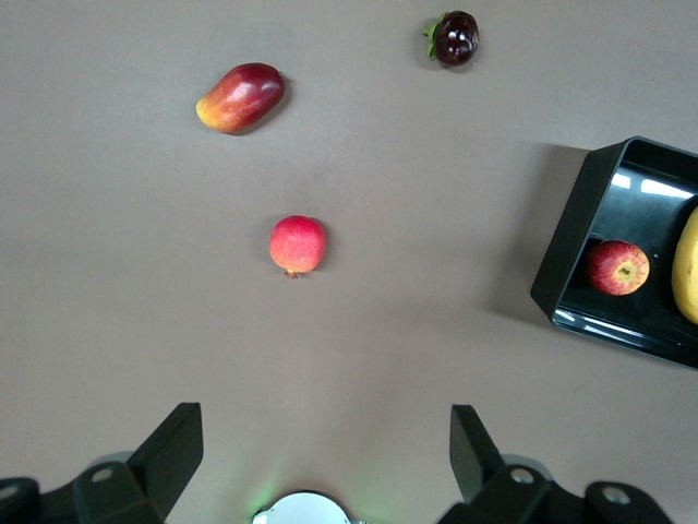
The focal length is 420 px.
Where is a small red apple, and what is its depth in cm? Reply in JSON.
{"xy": [616, 266], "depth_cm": 54.5}
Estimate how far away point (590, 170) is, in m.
0.55
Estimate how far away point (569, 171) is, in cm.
58.6
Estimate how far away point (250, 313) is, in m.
0.65
